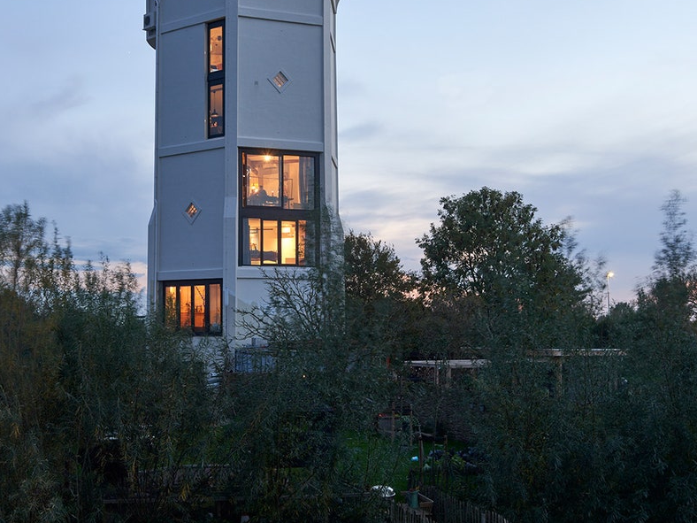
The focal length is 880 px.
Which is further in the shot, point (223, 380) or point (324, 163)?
point (324, 163)

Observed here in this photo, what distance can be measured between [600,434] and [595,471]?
56 cm

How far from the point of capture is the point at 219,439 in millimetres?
11457

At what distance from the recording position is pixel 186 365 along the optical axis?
11.5m

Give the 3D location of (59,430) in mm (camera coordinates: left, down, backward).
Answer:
(3523, 2059, -10521)

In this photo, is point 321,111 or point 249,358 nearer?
point 249,358

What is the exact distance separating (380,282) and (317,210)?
21726mm

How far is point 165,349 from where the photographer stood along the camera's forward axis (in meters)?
11.3

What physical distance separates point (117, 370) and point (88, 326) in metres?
0.70

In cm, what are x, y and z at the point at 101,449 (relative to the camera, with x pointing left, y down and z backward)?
(318, 240, -1117)

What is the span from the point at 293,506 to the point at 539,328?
16.8 feet

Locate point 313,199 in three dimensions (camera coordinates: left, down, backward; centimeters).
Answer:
(131, -225, -3161)

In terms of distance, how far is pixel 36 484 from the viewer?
9.11 metres

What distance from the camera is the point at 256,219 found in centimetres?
3094

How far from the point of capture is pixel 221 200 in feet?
100

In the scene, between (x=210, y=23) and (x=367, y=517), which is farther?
(x=210, y=23)

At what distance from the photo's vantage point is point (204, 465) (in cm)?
1151

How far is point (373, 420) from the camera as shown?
41.7ft

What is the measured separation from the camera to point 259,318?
1407 centimetres

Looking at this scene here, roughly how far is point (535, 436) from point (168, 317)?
18.1ft

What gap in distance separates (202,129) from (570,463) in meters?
21.2
